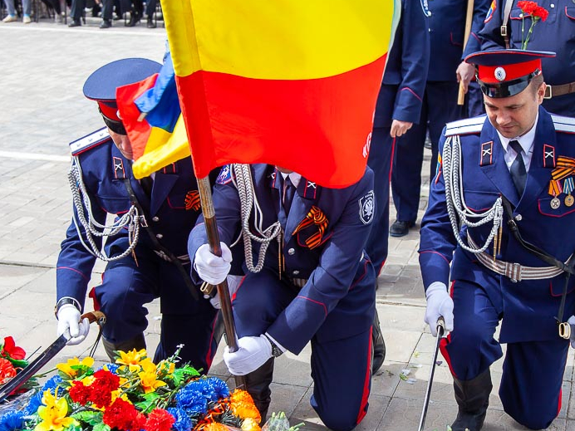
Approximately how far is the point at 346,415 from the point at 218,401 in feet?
3.55

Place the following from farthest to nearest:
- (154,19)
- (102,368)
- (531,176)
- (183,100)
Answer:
(154,19) > (531,176) > (102,368) > (183,100)

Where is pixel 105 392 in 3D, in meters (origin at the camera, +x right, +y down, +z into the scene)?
(-0.59, 0.58, 3.18)

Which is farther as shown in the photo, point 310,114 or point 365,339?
point 365,339

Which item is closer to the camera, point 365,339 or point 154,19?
point 365,339

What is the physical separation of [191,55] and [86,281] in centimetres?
191

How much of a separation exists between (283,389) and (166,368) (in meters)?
1.34

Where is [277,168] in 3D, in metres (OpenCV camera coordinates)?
(-0.04, -0.20, 4.07)

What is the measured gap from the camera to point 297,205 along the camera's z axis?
13.1ft

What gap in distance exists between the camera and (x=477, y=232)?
162 inches

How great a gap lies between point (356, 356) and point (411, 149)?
10.0ft

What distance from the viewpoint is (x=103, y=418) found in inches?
122

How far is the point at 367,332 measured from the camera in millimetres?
4280

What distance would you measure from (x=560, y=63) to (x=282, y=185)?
2.60m

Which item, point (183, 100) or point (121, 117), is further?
point (121, 117)

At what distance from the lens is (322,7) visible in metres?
2.86

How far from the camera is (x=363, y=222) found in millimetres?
4031

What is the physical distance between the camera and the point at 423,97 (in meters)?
6.67

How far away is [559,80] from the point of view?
19.3 feet

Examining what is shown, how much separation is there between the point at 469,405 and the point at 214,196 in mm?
1427

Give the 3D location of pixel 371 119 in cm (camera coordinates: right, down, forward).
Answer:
(28, -32, 323)

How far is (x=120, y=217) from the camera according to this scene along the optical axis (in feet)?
14.4

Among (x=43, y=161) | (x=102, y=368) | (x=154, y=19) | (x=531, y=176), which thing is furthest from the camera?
(x=154, y=19)
